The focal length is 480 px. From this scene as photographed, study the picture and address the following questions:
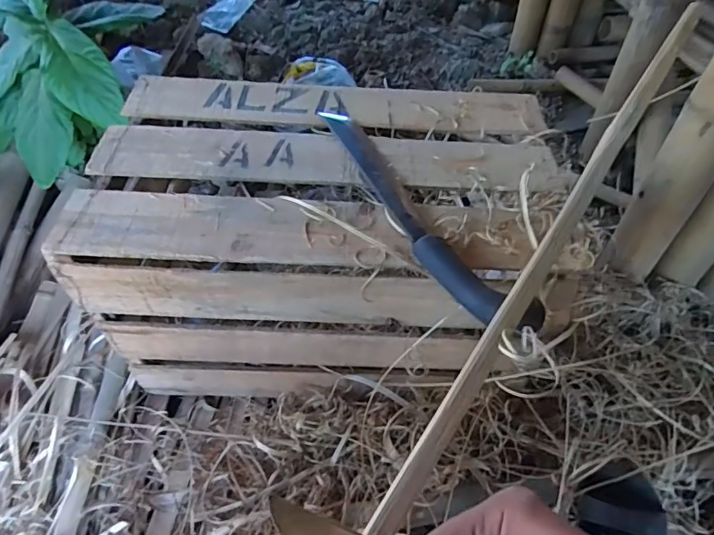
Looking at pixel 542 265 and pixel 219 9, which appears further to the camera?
pixel 219 9

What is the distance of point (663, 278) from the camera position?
2.759 ft

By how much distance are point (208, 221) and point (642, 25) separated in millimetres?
965

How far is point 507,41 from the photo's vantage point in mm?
1514

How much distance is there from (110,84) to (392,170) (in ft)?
1.932

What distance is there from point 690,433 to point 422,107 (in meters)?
0.578

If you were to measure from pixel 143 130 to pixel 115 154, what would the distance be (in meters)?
0.052

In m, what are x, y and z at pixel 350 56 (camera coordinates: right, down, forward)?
(-0.021, -0.639, 1.440)

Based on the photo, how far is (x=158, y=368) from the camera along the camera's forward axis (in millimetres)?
706

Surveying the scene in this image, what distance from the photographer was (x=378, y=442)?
67.3 cm

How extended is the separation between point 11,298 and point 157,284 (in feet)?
1.635

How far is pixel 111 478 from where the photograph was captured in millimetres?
706

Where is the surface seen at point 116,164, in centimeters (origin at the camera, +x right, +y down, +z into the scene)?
(-29.9, -12.7, 58.6)

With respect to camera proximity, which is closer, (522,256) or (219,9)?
(522,256)

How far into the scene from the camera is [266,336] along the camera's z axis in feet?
2.005

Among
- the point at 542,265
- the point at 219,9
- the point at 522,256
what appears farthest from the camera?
the point at 219,9

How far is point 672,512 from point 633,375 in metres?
0.175

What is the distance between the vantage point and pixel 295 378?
0.732m

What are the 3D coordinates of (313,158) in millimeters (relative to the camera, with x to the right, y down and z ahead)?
(-56, -138, 603)

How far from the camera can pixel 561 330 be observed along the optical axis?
0.561m

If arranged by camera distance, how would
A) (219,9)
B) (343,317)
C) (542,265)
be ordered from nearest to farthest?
(542,265)
(343,317)
(219,9)

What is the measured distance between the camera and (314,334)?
0.609 m

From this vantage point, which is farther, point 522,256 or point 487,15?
point 487,15
